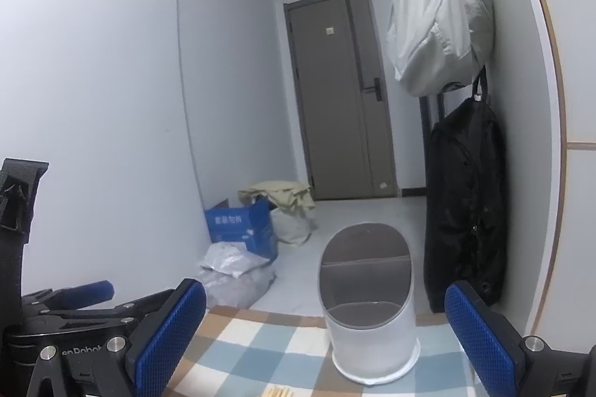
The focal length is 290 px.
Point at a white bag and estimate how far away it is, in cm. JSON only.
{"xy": [440, 33], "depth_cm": 34.8}
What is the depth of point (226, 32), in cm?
159.2
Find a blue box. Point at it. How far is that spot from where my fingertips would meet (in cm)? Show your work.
Where the fingertips would meet: at (328, 279), depth ≈ 12.9 cm
Blue box: at (249, 225), depth ≈ 136.6 cm
Forward = object depth - fingertip depth = 136.6 - 12.9 = 123.7 cm
Right of the fingertips ≈ -37.6 cm
Down from the fingertips ≈ 8.8 cm
Total distance = sqrt(forward^2 + right^2 + down^2) = sqrt(123.7^2 + (-37.6)^2 + 8.8^2) = 129.6 cm
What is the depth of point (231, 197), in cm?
165.6
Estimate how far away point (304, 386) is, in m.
0.300
